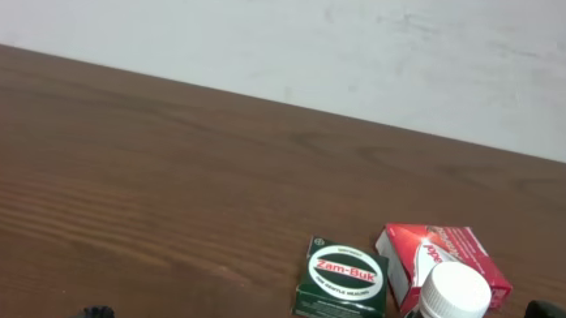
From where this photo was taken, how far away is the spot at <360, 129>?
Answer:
58.1 cm
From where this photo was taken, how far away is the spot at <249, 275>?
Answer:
32.4 cm
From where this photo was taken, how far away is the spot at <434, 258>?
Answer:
31.3 cm
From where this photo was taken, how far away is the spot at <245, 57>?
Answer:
58.7 cm
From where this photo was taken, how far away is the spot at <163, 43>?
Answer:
59.5 cm
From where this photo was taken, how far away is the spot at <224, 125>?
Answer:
53.1 cm
